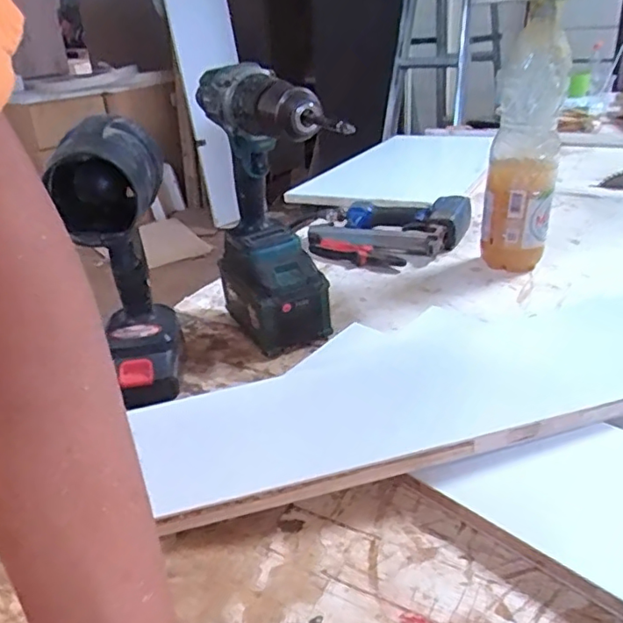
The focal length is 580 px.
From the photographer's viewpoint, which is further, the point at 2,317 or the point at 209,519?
the point at 209,519

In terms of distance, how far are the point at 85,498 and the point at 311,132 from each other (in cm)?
32.7

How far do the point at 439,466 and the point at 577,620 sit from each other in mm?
126

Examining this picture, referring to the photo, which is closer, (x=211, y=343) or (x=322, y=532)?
(x=322, y=532)

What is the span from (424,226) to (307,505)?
0.546 metres

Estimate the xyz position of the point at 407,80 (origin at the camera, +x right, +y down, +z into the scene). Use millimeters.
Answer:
(442, -1063, 2647)

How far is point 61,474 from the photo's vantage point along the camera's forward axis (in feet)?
0.740

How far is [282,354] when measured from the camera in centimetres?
61.8

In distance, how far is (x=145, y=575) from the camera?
0.789 feet

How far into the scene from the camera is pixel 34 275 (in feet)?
0.761

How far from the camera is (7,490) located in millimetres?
223

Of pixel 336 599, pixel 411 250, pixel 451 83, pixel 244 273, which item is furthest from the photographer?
pixel 451 83

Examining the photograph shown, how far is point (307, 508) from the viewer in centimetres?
42.3

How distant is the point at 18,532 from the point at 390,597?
229 millimetres

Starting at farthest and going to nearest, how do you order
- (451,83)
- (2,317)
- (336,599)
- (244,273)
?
(451,83)
(244,273)
(336,599)
(2,317)

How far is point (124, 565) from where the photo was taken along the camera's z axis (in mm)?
232

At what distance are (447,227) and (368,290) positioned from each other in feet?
0.534

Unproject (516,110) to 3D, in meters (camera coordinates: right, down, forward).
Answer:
(0.268, -0.263, 0.753)

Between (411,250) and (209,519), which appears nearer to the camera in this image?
(209,519)

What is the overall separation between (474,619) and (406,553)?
2.32 inches

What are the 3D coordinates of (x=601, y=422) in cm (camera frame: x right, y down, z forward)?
(21.7, 8.3, 43.0)

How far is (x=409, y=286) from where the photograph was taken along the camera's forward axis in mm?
767

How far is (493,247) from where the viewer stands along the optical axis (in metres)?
0.802
